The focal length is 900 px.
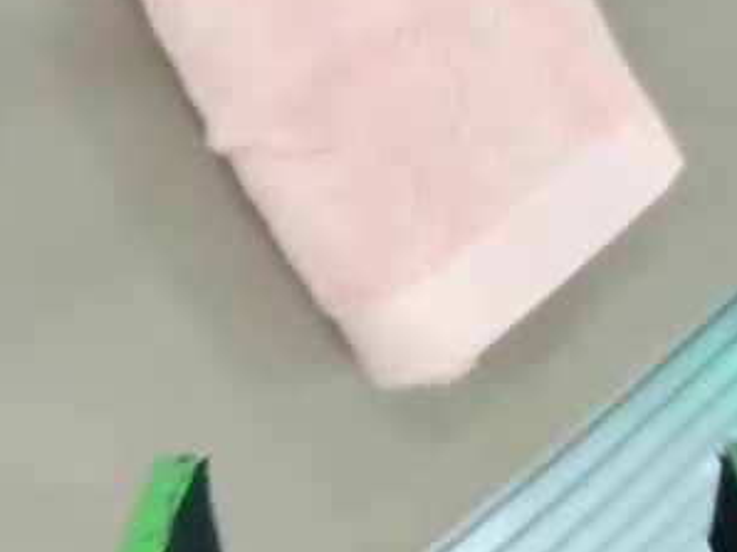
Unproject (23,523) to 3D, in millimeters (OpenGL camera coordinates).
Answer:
(-153, -109, -367)

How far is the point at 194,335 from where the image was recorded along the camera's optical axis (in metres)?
0.398

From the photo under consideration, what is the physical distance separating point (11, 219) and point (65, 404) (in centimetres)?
8.2

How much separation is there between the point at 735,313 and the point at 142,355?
52.3 centimetres

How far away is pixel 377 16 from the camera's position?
1.198 ft

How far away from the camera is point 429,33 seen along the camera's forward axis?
1.233 feet

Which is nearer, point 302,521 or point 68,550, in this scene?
point 68,550

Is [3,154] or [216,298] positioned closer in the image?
[3,154]

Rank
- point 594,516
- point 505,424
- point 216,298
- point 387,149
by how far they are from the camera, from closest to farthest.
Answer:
1. point 387,149
2. point 216,298
3. point 505,424
4. point 594,516

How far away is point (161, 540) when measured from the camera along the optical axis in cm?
12.1

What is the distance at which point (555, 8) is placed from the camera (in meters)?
0.406

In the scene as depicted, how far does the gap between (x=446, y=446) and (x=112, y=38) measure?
0.253 metres

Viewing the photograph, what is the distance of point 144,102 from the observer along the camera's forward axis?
388 millimetres

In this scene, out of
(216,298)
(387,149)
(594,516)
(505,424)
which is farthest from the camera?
(594,516)

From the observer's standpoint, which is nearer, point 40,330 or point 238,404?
point 40,330

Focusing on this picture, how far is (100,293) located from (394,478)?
0.549ft

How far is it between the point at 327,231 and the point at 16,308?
0.139 metres

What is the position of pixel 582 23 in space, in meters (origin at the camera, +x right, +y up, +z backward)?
(0.102, 0.122, -0.413)

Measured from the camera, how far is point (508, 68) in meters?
0.393

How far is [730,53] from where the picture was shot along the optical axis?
523 millimetres

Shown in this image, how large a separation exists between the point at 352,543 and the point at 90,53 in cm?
25.9

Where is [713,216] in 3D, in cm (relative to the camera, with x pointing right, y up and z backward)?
(20.9, 3.5, -51.6)

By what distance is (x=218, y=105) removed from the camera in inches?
13.74
